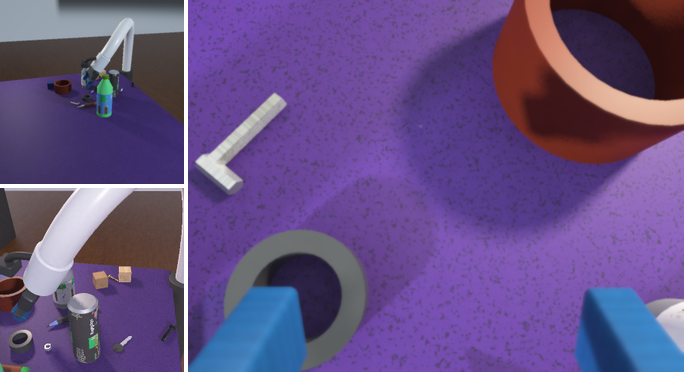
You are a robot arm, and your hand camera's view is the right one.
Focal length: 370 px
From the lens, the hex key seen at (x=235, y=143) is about 15.5 centimetres away.
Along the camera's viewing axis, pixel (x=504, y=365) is 15.2 centimetres out.
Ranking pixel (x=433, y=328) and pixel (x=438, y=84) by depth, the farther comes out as pixel (x=438, y=84).
